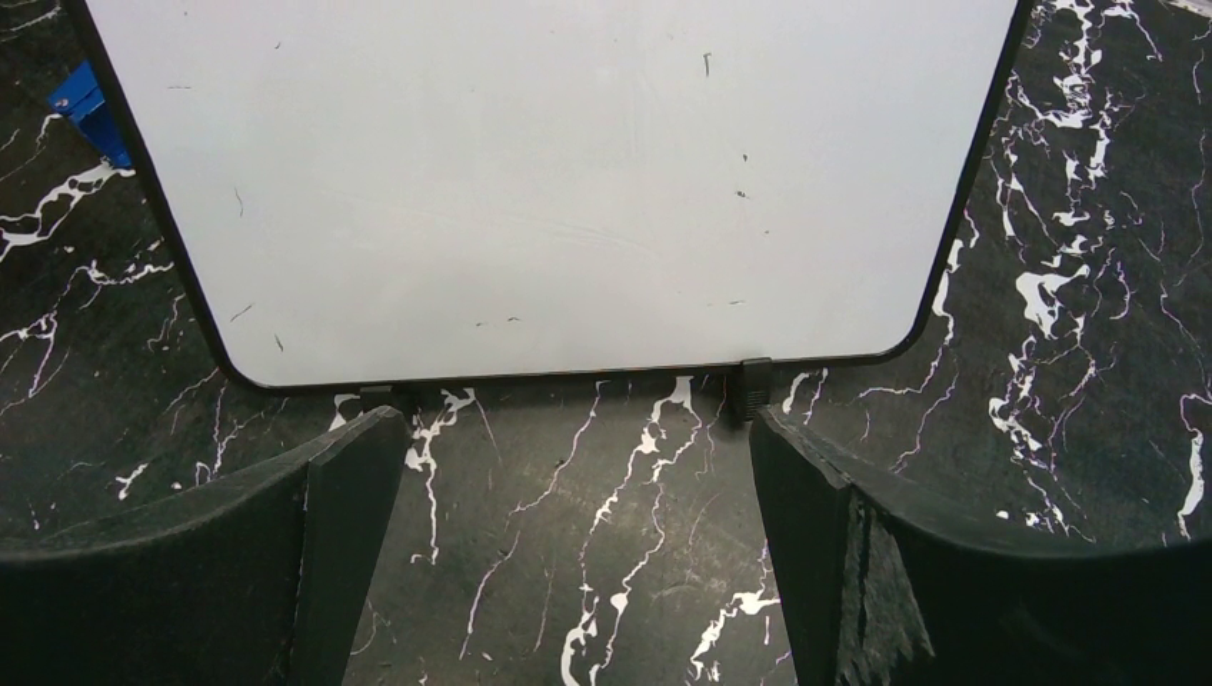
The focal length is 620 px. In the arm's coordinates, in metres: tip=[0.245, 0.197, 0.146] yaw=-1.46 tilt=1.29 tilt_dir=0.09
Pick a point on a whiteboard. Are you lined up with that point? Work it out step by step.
Whiteboard: pixel (528, 186)
Where the gripper would land if lowered straight down: (569, 513)
Gap right in the picture ≈ -0.016 m
Gap up in the picture ≈ 0.096 m
Picture right, in the arm's axes = (cos(yaw), sin(yaw)) = (cos(-1.46), sin(-1.46)) = (0.111, -0.994)
Picture up, in the arm's axes = (-sin(yaw), cos(yaw)) = (0.994, 0.111)
Move = gap right × picture right + gap up × picture up = -0.016 × (0.111, -0.994) + 0.096 × (0.994, 0.111) = (0.094, 0.027) m
Target = tip + move = (0.245, 0.197) + (0.094, 0.027) = (0.339, 0.224) m
Length of the move = √(0.094² + 0.027²) = 0.098 m
Lined up (within 0.02 m)? 0.098 ≥ 0.02, so no
